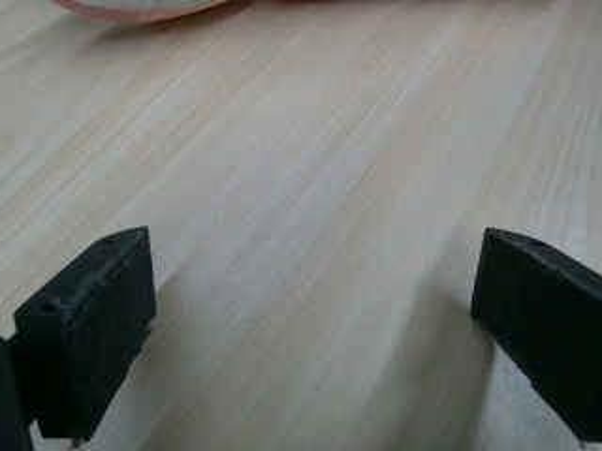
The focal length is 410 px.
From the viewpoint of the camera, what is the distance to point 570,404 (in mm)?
67

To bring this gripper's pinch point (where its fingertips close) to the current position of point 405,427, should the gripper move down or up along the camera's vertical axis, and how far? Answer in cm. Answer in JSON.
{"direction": "down", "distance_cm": 3.8}

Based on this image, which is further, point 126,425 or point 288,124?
point 288,124

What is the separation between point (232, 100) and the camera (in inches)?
5.35

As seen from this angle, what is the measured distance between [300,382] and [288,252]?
3.3 cm

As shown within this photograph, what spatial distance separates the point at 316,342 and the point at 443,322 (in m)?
0.032

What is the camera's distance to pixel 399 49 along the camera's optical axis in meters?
0.151

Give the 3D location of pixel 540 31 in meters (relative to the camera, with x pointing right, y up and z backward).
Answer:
(0.091, 0.074, -0.160)

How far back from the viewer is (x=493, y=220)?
4.69 inches

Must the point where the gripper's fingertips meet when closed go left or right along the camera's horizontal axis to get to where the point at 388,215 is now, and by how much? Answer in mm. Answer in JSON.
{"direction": "right", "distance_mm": 22}

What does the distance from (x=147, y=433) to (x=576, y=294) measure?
88mm

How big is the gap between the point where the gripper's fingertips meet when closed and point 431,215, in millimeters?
36

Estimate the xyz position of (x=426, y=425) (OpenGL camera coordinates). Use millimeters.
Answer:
(28, -45, -93)

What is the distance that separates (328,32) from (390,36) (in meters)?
0.023

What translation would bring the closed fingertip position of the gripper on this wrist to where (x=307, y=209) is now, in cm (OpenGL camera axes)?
(-0.1, 1.2, -0.4)

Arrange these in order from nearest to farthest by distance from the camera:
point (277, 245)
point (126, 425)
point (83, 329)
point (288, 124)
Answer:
point (83, 329), point (126, 425), point (277, 245), point (288, 124)

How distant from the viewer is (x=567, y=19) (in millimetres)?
164

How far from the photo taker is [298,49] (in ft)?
0.489

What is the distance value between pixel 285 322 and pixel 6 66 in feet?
0.440

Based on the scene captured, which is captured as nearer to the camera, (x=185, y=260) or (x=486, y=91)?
(x=185, y=260)

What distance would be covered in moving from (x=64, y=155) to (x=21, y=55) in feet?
0.173

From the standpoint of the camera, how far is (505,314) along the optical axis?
8.2 cm

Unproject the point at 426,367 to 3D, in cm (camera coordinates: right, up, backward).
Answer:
(3.0, -3.4, -9.9)

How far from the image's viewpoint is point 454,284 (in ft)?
0.359

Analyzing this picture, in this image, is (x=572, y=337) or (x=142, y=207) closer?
(x=572, y=337)

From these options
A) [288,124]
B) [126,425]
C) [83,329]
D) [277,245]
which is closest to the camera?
[83,329]

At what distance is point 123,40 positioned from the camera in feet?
0.484
